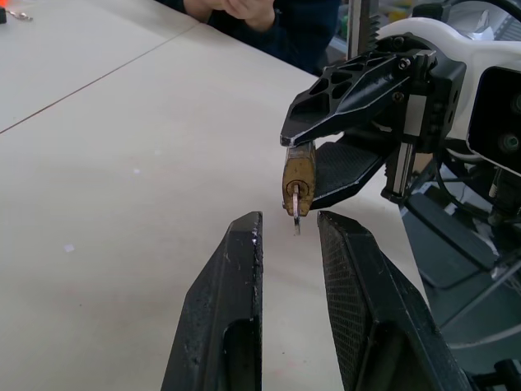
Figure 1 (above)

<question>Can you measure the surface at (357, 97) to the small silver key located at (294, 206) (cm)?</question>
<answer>4.4 cm</answer>
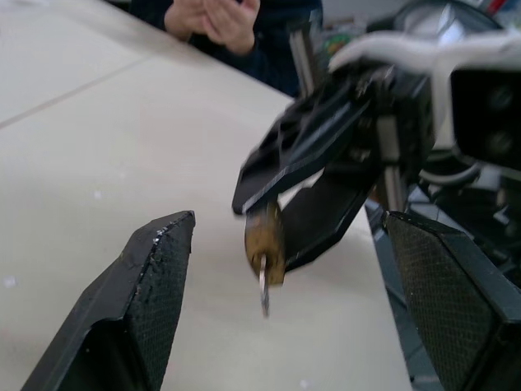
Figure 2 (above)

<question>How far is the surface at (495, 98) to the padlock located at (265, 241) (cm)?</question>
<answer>9.4 cm</answer>
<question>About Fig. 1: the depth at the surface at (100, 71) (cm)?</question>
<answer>34.3 cm</answer>
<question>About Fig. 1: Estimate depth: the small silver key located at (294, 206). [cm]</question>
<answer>10.7 cm</answer>
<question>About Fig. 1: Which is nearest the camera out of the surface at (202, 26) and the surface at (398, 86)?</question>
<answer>the surface at (398, 86)</answer>
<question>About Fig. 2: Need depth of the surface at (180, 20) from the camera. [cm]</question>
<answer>59.6 cm</answer>
